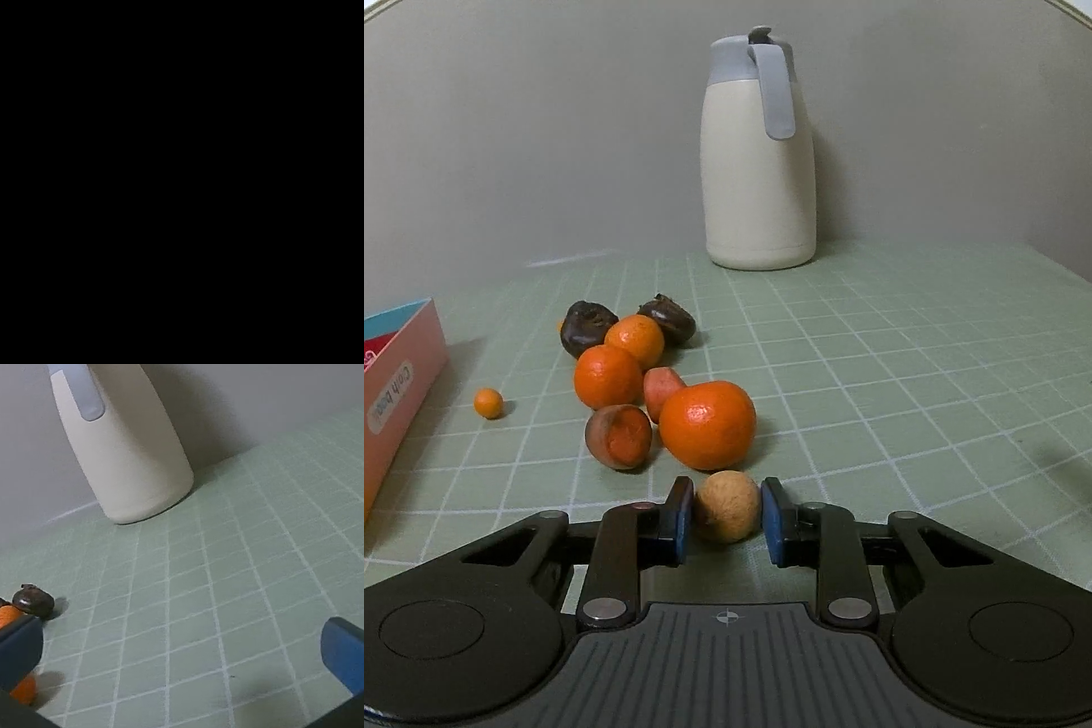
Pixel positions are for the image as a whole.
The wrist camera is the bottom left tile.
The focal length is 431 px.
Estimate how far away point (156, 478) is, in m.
0.513
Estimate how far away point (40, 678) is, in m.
0.307
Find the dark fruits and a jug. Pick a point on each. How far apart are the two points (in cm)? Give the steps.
Dark fruits: pixel (33, 599), depth ≈ 38.3 cm
Jug: pixel (119, 427), depth ≈ 48.2 cm
Gap in the image plane ≈ 19.2 cm
Depth gap = 48.2 - 38.3 = 9.9 cm
Total distance = sqrt(gap in the image plane^2 + depth gap^2) = sqrt(19.2^2 + 9.9^2) = 21.6 cm
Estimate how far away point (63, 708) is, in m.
0.262
